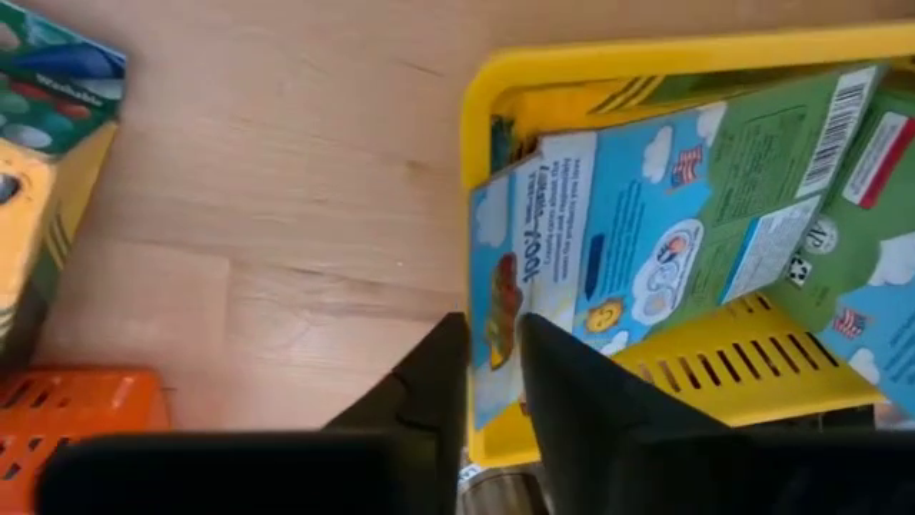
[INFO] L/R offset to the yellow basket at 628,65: 2.1 centimeters right
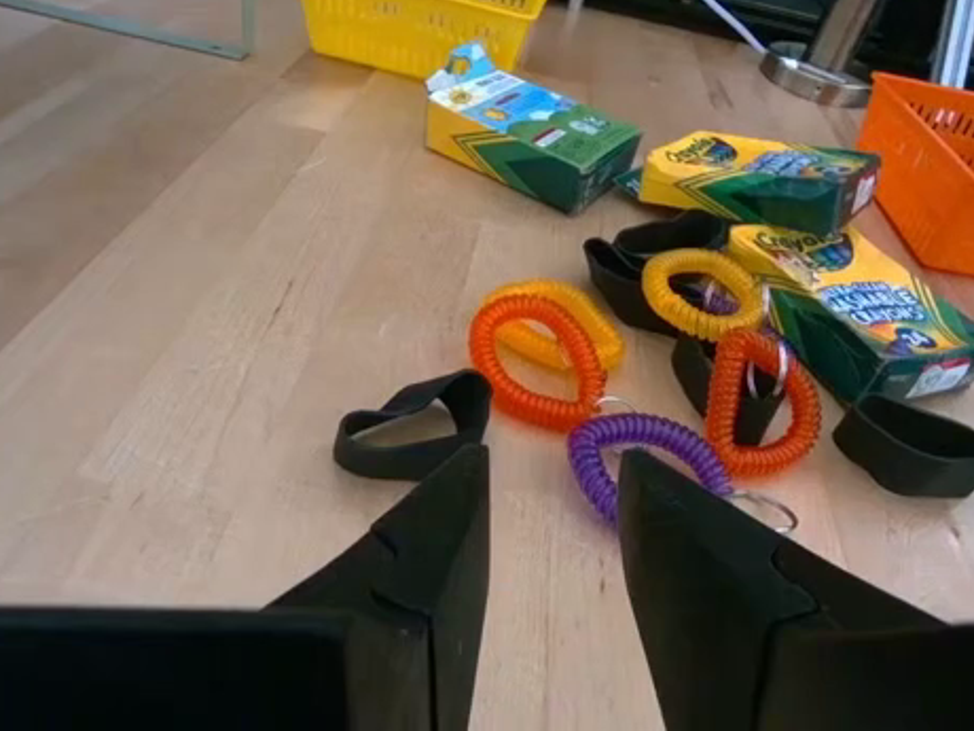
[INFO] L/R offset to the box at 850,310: 16.3 centimeters right
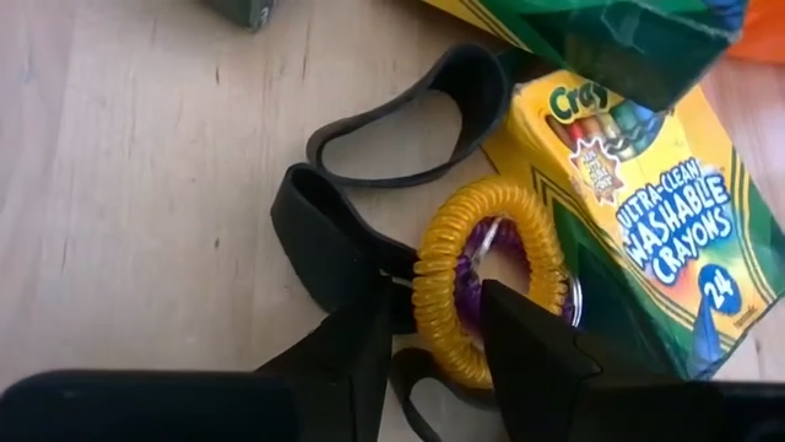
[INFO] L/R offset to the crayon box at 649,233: 6.6 centimeters right
